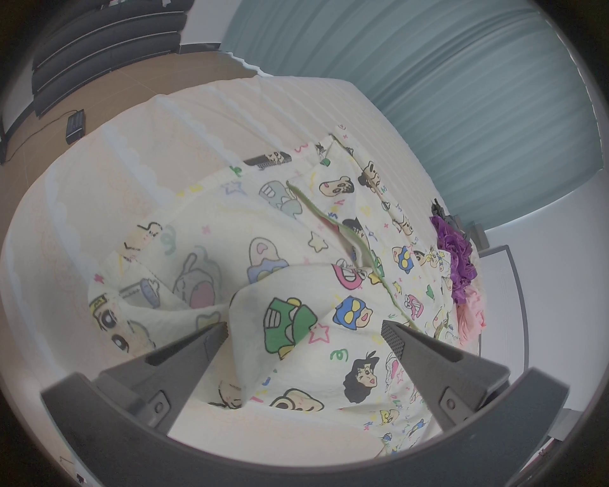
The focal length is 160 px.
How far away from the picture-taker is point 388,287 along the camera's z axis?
18.9 centimetres

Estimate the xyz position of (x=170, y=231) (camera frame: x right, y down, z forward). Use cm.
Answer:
(-9.3, -0.8, 9.6)

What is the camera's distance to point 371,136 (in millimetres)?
431

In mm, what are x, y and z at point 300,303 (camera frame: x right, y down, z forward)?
(-2, 46, 121)

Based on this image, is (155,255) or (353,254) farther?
(353,254)

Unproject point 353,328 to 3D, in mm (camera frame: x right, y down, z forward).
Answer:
(50, 86, 150)

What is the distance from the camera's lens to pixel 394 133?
75.6 cm

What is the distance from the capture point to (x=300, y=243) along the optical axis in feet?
0.488

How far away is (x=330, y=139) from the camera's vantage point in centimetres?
26.6

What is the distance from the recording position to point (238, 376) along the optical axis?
8.5 centimetres

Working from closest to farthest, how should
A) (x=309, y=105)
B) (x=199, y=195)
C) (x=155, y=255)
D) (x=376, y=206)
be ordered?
1. (x=155, y=255)
2. (x=199, y=195)
3. (x=376, y=206)
4. (x=309, y=105)

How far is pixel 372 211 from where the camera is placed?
9.67 inches

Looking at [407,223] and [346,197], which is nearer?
[346,197]

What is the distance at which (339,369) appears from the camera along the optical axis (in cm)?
12.5

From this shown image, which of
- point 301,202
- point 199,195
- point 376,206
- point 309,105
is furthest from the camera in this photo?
point 309,105

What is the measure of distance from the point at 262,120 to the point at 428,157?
1.533 m

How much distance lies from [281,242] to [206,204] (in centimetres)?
6.8

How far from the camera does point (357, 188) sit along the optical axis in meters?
0.251

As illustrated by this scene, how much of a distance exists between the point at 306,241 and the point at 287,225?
0.023m

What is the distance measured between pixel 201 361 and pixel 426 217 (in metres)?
0.634

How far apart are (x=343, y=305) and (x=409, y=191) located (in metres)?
0.471

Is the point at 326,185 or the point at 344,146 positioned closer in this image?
the point at 326,185

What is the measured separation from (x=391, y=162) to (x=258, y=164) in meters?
0.462
